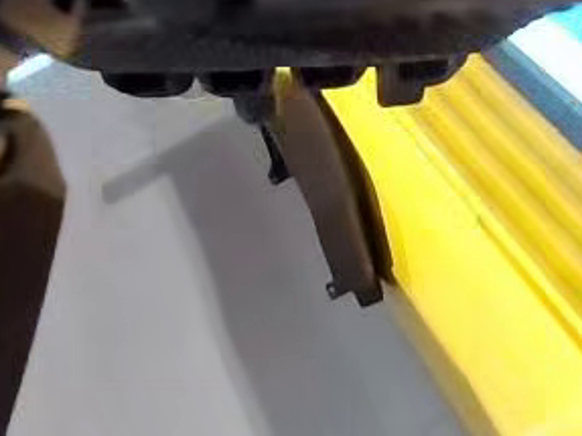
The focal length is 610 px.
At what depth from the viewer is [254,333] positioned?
701 millimetres

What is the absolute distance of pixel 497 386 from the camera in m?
0.349

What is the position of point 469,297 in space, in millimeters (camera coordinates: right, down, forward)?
(82, 38, 296)

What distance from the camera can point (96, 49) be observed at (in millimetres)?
69

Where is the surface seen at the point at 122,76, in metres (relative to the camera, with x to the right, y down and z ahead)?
(-0.025, -0.020, 0.087)

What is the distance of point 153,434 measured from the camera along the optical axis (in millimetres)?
670

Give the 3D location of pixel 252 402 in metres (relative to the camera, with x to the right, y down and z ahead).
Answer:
(-0.043, 0.203, 0.666)

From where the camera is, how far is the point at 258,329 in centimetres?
70.3

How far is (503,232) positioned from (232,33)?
18.6cm

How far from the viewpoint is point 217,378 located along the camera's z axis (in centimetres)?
68.6

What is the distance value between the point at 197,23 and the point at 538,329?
0.206 meters

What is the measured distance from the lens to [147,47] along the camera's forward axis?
68 millimetres

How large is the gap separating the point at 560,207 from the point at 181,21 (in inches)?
7.53

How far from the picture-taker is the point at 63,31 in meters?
0.064

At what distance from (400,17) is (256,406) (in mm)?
646

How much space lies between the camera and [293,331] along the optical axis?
2.275ft
